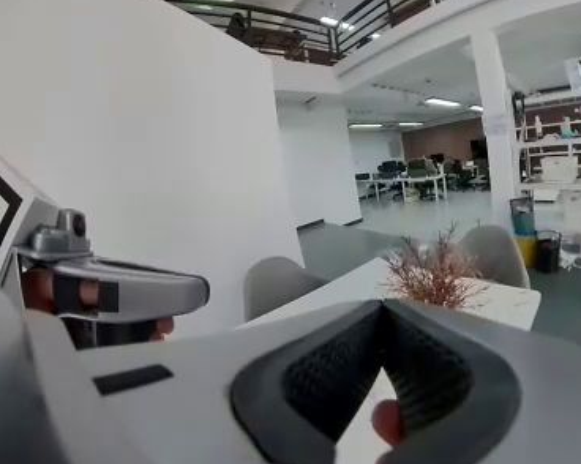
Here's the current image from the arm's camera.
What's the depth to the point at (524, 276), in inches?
It's about 25.6 in away.

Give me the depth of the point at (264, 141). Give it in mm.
Maybe 1531 mm.

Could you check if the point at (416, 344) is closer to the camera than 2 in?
no

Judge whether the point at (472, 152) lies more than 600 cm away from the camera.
no

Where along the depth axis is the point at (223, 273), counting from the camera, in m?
1.394 m from the camera.

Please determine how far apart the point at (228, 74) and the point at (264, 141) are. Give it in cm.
Best guess: 47.7 cm.

